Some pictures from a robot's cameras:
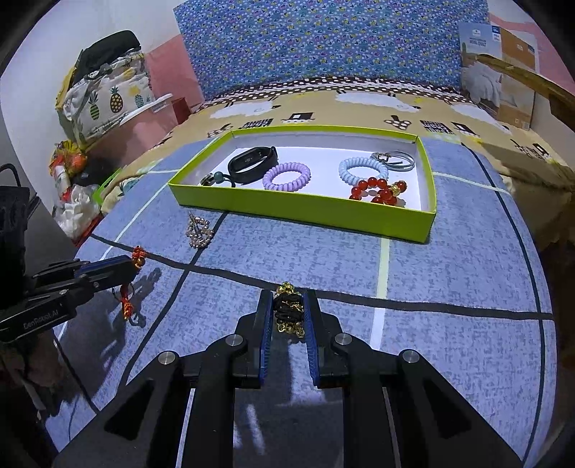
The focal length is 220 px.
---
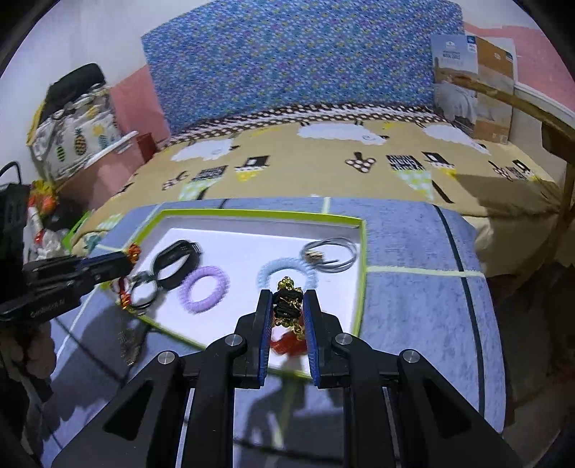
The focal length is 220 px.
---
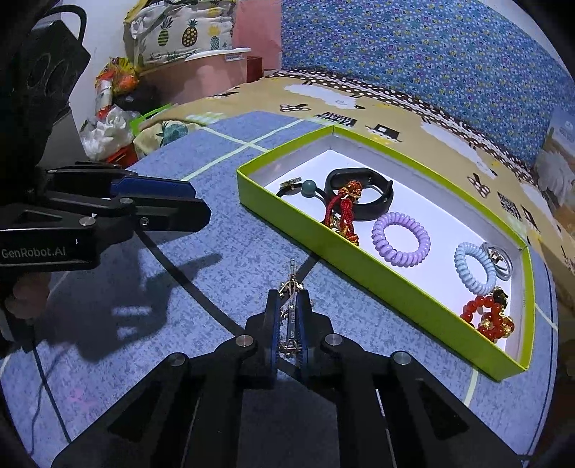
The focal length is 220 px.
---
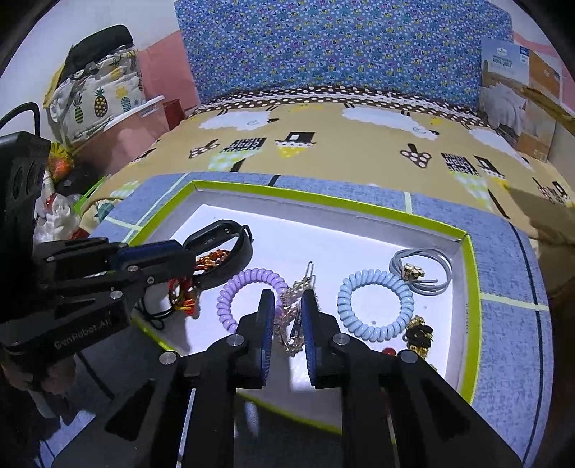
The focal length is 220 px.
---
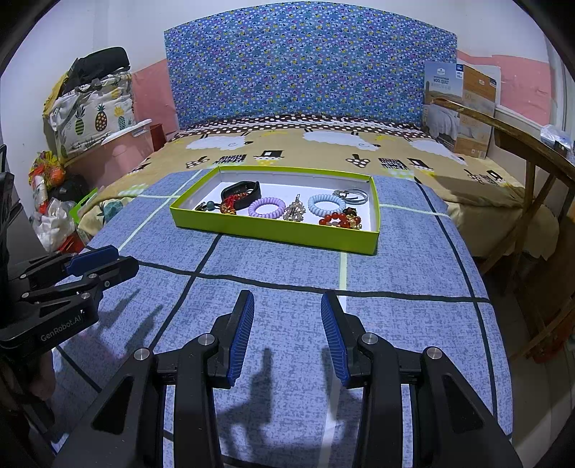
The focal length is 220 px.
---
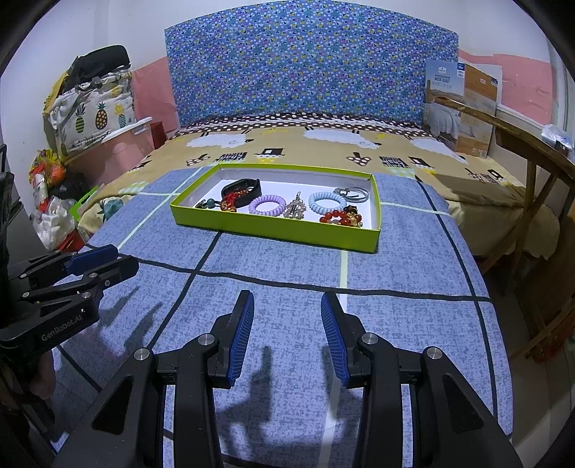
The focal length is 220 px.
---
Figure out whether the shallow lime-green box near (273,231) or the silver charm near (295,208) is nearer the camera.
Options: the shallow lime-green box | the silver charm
the shallow lime-green box
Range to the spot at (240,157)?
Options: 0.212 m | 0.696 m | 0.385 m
0.696 m
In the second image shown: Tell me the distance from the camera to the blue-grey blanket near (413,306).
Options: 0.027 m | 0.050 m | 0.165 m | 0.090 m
0.165 m
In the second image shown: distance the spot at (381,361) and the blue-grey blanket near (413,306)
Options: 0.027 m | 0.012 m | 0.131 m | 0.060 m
0.131 m
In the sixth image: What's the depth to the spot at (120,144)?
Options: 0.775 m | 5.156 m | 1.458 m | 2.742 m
0.775 m
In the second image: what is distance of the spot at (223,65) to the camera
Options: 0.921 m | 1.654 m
0.921 m
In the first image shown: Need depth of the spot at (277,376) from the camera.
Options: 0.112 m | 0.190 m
0.112 m
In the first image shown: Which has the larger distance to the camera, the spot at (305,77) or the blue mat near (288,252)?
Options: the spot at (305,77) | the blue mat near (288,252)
the spot at (305,77)
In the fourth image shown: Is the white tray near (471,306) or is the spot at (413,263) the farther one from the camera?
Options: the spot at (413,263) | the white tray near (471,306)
the spot at (413,263)
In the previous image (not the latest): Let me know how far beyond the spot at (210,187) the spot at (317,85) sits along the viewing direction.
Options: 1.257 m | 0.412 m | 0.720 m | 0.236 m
0.720 m
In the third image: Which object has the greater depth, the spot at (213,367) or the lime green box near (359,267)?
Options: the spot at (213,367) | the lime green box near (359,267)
the lime green box near (359,267)
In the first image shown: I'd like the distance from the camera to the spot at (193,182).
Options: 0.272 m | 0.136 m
0.272 m
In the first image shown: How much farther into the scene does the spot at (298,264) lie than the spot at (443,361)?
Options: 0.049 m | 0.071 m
0.071 m
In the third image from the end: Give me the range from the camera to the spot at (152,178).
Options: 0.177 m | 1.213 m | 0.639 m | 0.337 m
0.337 m
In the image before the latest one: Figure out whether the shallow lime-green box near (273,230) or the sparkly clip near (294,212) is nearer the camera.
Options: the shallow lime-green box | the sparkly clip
the shallow lime-green box
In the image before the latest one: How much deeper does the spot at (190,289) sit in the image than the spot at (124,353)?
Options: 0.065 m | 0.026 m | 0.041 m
0.065 m
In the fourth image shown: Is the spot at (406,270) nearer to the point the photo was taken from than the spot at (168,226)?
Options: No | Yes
Yes
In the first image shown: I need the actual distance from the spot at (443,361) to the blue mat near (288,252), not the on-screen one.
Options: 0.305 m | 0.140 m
0.140 m
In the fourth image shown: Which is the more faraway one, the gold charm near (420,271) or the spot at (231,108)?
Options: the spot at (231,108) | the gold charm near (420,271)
the spot at (231,108)
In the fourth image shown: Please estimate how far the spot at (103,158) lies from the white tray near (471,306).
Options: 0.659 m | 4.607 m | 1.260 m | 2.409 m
1.260 m
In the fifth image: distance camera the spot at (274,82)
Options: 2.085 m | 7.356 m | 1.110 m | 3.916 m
1.110 m
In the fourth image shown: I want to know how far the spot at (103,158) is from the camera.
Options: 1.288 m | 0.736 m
0.736 m
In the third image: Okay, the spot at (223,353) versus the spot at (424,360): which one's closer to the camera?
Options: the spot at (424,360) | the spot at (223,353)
the spot at (223,353)
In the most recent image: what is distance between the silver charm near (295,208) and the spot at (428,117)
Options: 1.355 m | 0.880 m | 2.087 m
1.355 m
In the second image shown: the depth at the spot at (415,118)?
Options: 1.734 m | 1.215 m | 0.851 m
0.851 m
